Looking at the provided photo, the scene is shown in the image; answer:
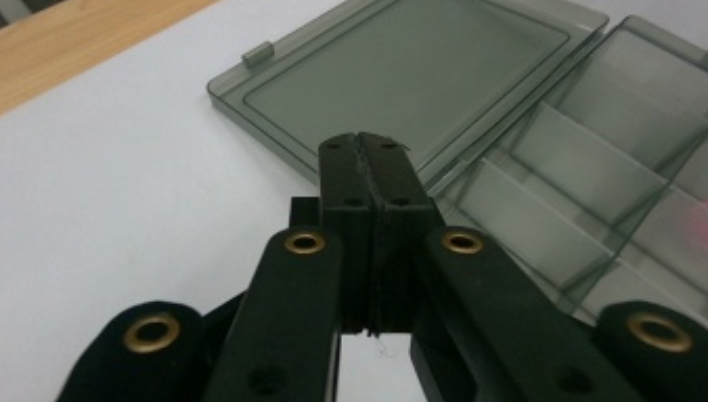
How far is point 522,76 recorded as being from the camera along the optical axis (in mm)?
282

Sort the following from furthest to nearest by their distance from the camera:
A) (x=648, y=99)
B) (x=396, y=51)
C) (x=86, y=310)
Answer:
(x=396, y=51) → (x=648, y=99) → (x=86, y=310)

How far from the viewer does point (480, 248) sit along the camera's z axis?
0.080 metres

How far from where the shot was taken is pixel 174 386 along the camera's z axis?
0.052 m

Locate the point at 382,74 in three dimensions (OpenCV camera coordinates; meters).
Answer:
(0.017, -0.077, 0.277)

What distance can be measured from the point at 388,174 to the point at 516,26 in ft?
0.837

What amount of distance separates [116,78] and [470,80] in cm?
21.1

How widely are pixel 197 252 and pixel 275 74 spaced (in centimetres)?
11.8

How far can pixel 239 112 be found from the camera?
245 mm

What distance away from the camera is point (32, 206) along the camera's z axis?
212 millimetres

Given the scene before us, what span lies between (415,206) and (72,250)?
0.610 ft

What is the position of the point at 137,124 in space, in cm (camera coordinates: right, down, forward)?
(-12.0, -4.2, 24.3)

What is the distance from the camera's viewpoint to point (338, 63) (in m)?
0.277

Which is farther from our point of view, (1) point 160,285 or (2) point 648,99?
(2) point 648,99

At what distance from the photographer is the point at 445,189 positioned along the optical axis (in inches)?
7.85

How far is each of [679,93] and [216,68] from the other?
25.4 cm

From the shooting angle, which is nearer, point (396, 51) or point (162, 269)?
point (162, 269)

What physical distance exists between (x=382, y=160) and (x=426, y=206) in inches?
0.90

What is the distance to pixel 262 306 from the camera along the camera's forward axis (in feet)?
0.207

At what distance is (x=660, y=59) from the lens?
0.251 meters

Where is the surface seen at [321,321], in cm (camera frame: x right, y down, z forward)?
(-0.4, 1.6, 6.1)

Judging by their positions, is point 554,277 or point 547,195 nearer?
point 554,277

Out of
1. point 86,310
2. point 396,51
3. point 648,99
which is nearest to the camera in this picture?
point 86,310
